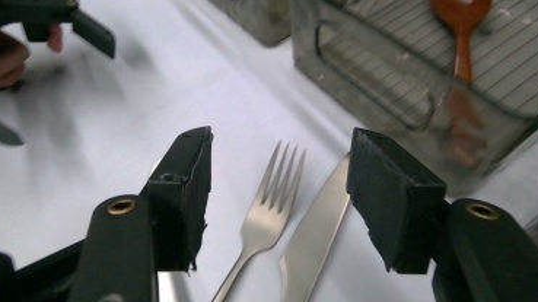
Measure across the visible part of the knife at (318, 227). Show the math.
Actual span ≈ 1.9 cm
Opposite edges: (301, 220), (334, 235)
Apparent span = √((334 − 301)² + (235 − 220)²) = 36 px
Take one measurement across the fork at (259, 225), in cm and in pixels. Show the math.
Actual span ≈ 2.2 cm
Opposite edges: (246, 220), (280, 235)
Apparent span = √((280 − 246)² + (235 − 220)²) = 37 px
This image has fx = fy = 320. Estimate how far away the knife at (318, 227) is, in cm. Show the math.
Depth = focal length × actual span ÷ apparent span = 320 × 1.9 ÷ 36 = 16.9 cm
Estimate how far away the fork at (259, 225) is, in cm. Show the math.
Depth = focal length × actual span ÷ apparent span = 320 × 2.2 ÷ 37 = 19.0 cm
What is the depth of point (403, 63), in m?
0.147
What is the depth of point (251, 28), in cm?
27.4
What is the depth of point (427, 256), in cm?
7.2
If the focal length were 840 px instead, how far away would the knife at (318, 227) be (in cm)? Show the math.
Depth = focal length × actual span ÷ apparent span = 840 × 1.9 ÷ 36 = 44.3 cm
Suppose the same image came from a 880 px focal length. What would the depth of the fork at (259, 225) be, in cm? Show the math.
Depth = focal length × actual span ÷ apparent span = 880 × 2.2 ÷ 37 = 52.3 cm
